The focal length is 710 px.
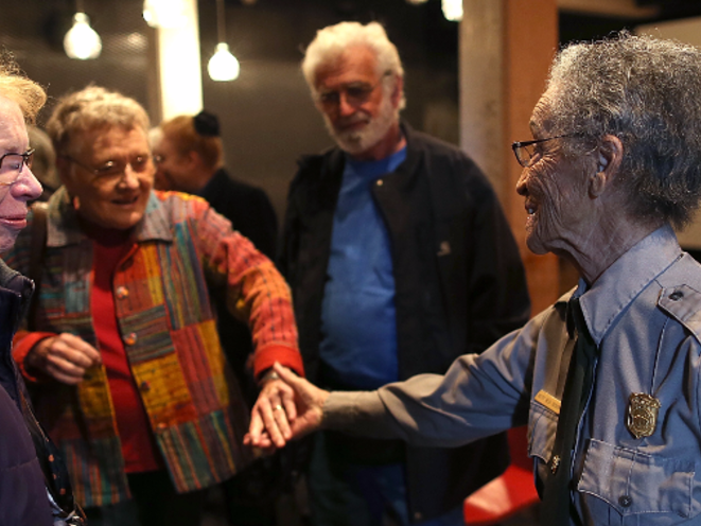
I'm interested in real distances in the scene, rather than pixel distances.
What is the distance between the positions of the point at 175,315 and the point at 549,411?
3.70ft

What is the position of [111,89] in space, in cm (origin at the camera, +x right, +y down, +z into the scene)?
(-117, -85, 350)

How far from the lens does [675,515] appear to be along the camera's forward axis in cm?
116

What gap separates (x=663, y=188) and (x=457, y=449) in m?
1.35

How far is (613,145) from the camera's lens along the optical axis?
1275mm

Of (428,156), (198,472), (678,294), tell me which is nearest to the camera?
(678,294)

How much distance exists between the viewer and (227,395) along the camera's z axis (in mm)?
2148

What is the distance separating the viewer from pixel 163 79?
3603mm

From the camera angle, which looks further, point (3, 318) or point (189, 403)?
point (189, 403)

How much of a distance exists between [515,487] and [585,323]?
1.68 meters

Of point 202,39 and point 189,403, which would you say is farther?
point 202,39

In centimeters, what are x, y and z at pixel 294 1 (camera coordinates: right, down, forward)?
(-31, -146, 395)

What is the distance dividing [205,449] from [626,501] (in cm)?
126

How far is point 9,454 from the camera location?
3.93 ft

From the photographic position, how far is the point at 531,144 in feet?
4.68

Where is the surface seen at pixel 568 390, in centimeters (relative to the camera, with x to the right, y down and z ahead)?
(41, 24, 133)

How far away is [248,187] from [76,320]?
1.44m

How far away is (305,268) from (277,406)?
75 centimetres

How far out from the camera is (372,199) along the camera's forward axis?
251 cm

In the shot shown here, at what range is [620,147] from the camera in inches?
50.0

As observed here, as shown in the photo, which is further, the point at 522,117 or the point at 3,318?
the point at 522,117

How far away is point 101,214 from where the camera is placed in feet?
6.60

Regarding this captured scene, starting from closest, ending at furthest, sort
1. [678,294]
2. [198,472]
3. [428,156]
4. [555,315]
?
[678,294]
[555,315]
[198,472]
[428,156]
